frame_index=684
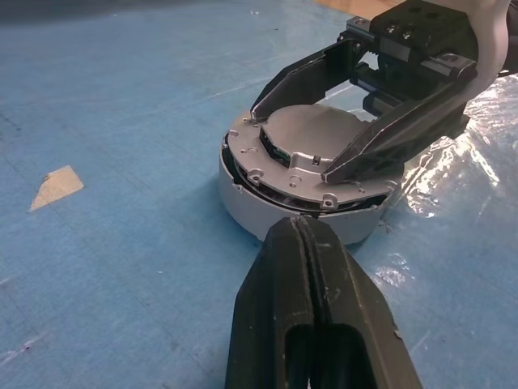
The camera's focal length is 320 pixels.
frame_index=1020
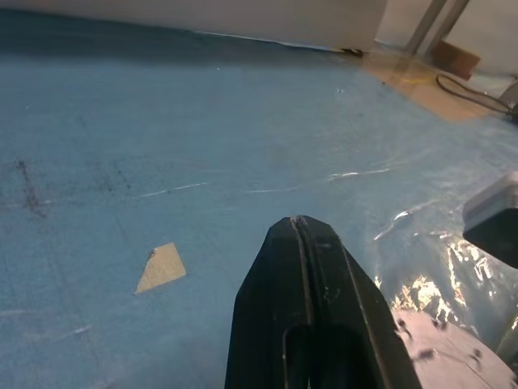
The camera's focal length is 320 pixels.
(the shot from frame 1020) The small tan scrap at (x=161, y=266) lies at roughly 179 millimetres from the camera.
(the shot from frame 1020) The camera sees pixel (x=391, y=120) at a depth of 489 millimetres.
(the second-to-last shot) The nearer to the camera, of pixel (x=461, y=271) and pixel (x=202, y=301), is pixel (x=202, y=301).
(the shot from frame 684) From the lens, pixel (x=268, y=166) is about 147 millimetres away.
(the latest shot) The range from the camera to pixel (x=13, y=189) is 192 millimetres.
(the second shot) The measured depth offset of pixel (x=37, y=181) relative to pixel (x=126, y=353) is 61 millimetres.
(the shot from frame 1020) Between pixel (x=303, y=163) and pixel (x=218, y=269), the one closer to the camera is pixel (x=218, y=269).
